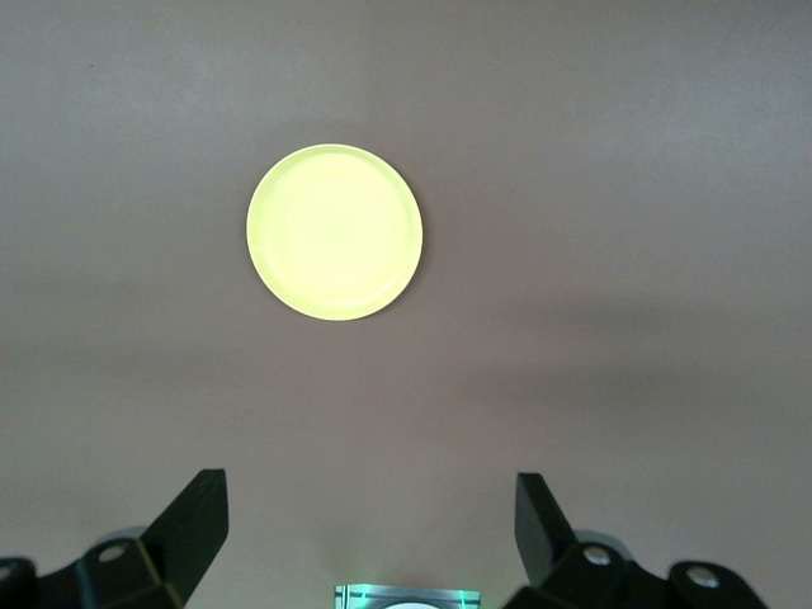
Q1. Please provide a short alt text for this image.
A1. A round, yellow-green plate rests on a plain greyish surface, with black gripper parts in the foreground.

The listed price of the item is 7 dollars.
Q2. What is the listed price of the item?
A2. The listed price of the item is 7 dollars.

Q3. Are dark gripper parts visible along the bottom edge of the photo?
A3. Yes, they are.

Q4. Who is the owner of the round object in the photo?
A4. The photo cannot show that.

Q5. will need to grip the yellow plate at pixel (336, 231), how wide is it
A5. About 7.4 inches.

